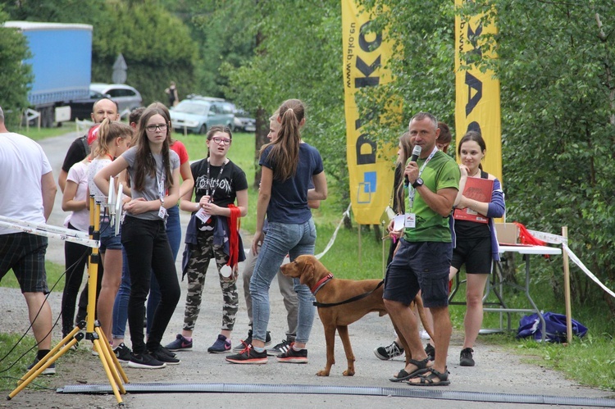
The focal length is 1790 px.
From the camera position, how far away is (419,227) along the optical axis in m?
12.5

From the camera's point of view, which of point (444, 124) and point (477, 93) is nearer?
point (444, 124)

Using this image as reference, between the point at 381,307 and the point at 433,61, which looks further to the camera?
the point at 433,61

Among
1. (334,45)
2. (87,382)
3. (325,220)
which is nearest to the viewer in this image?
(87,382)

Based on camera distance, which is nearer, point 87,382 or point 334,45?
point 87,382

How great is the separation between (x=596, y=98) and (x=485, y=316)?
11.8 feet

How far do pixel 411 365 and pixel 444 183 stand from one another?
4.88ft

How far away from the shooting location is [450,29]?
2345 cm

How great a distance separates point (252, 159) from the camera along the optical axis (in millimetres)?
70687

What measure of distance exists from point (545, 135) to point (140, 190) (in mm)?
6883

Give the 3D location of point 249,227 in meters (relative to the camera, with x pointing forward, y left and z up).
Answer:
(40.00, 1.29, -0.51)

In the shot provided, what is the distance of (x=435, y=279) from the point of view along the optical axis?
40.7ft

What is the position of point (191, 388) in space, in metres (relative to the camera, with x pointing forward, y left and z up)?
(12.10, 0.78, -1.25)

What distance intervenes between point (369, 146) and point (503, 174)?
5.74 metres

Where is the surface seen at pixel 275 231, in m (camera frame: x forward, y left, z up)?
(14.24, 0.25, -0.22)

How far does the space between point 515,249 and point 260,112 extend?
113 ft

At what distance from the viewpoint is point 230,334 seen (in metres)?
16.6

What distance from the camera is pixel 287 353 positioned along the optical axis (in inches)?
574

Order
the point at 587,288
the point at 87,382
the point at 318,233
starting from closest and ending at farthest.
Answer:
the point at 87,382
the point at 587,288
the point at 318,233

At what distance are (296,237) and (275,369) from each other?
1.08 meters

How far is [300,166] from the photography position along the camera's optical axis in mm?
14289

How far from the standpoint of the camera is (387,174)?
2716 cm

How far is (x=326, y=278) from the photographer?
13.7m
